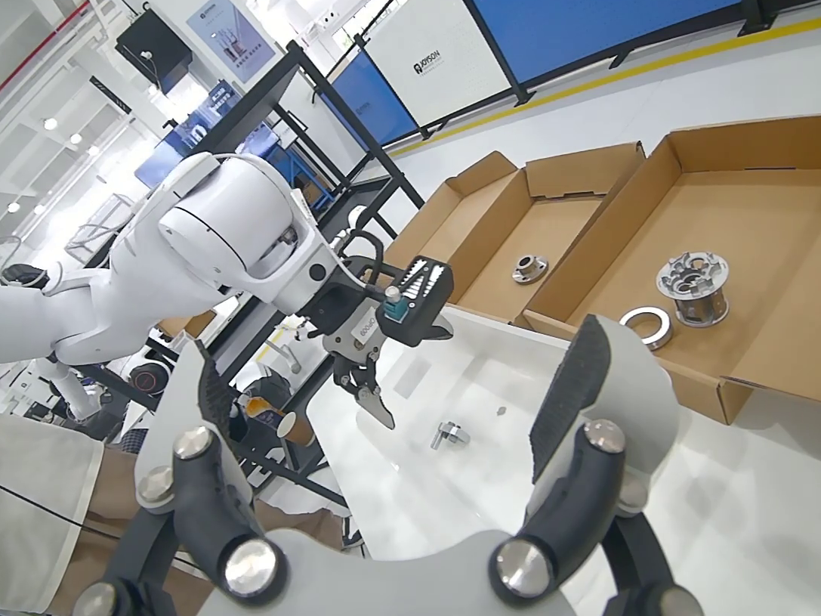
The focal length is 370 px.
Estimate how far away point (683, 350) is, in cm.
34.4
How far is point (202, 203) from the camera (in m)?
0.280
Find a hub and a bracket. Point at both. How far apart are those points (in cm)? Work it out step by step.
Hub: at (691, 286), depth ≈ 33.0 cm
Bracket: at (451, 433), depth ≈ 44.9 cm
Gap across the image ≈ 27.8 cm
Depth gap = 44.9 − 33.0 = 11.9 cm
Total distance = √(gap across the image² + depth gap²) = √(27.8² + 11.9²) = 30.2 cm
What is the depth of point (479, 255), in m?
0.640
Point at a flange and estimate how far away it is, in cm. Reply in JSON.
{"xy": [531, 269], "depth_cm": 55.1}
